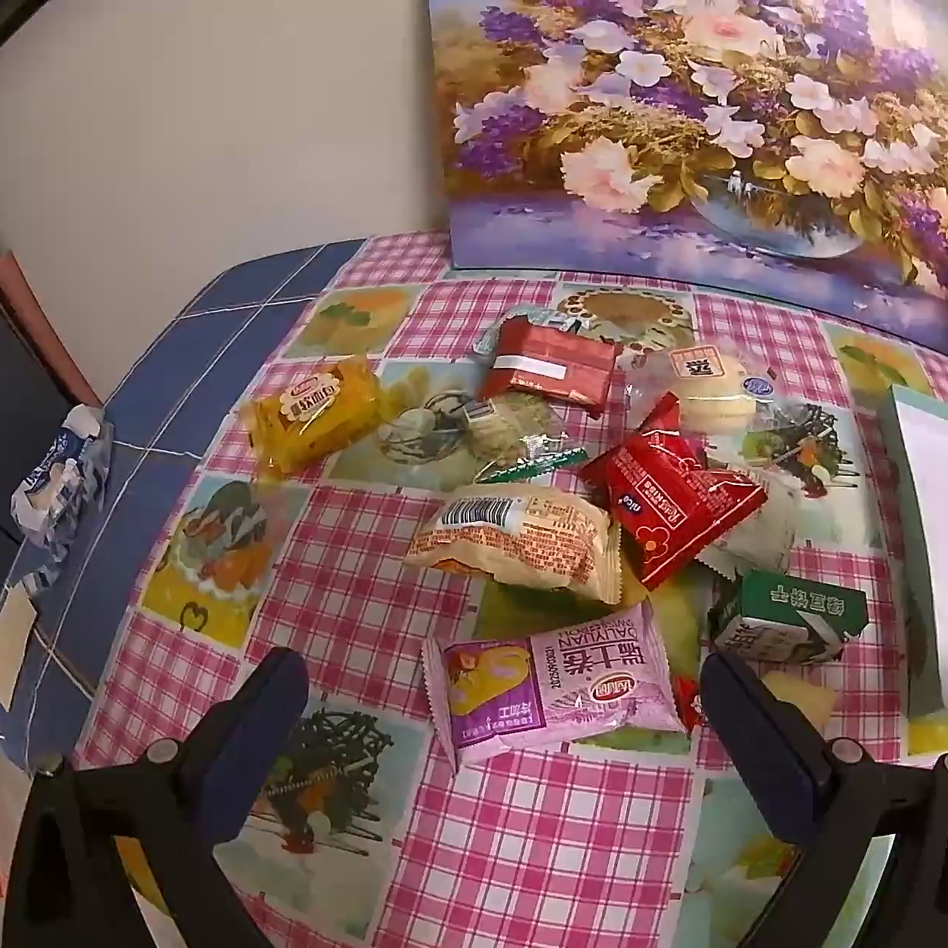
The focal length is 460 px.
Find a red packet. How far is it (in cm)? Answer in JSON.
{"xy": [668, 502], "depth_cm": 20.5}
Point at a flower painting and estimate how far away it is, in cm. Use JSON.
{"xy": [744, 186], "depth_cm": 27.7}
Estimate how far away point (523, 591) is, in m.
0.231
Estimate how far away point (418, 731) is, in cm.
19.9
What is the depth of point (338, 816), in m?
0.178
